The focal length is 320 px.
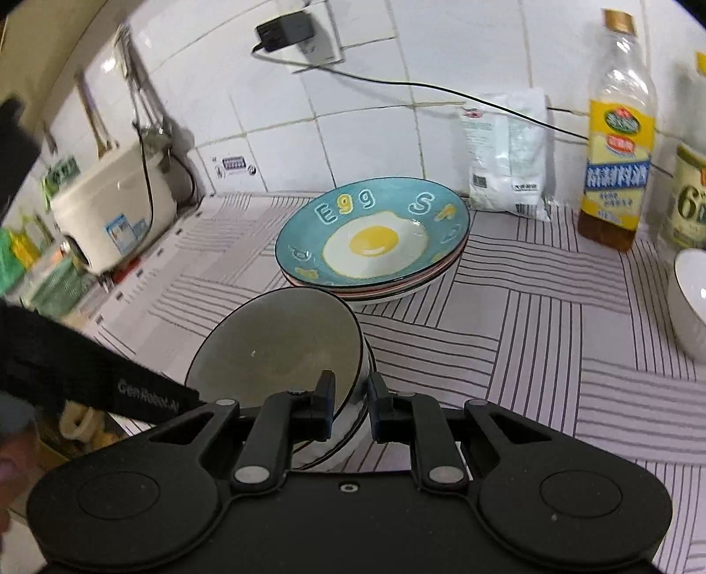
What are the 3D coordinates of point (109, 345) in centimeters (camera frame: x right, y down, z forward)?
(-35.5, 6.2, 38.9)

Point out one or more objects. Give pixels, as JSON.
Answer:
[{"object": "grey bowl", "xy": [283, 340]}]

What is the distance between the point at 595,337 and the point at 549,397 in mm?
75

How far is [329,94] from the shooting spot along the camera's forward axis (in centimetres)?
38.5

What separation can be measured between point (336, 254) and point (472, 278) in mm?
143

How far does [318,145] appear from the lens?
45.9cm

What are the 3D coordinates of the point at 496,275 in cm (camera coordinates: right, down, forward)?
(14.2, -2.7, 29.6)

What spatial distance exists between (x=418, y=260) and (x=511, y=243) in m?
0.11

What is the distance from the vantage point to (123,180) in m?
0.47

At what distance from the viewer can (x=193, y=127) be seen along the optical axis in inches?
20.44

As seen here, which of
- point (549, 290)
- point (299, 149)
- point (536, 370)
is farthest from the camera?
point (299, 149)

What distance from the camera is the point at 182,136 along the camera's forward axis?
1.796ft

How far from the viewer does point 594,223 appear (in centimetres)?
27.9

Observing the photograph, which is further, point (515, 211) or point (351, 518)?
point (515, 211)

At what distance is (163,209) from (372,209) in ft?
1.49

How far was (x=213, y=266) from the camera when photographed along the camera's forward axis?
44.3 cm

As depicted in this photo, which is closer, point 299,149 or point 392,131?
point 392,131

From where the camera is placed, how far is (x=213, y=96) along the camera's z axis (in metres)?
0.45
